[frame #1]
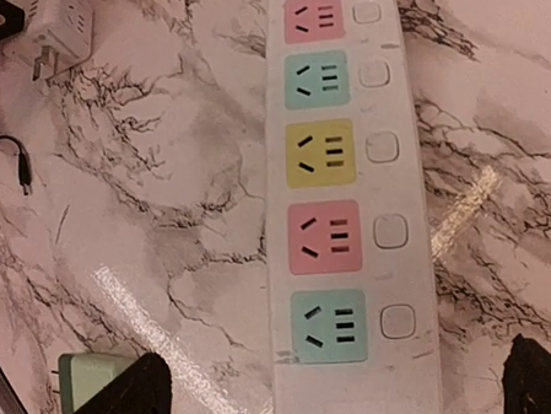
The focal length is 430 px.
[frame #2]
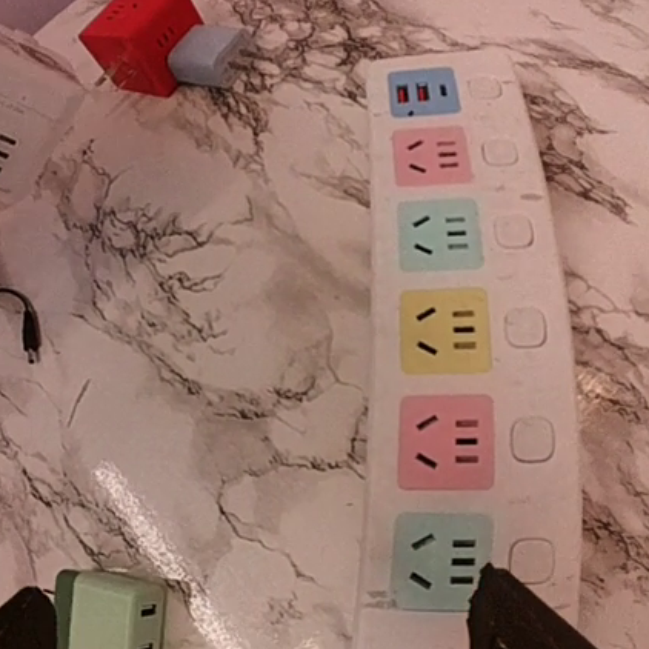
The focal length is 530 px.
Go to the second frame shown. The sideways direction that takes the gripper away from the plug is right.
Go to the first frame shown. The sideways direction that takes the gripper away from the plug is right.
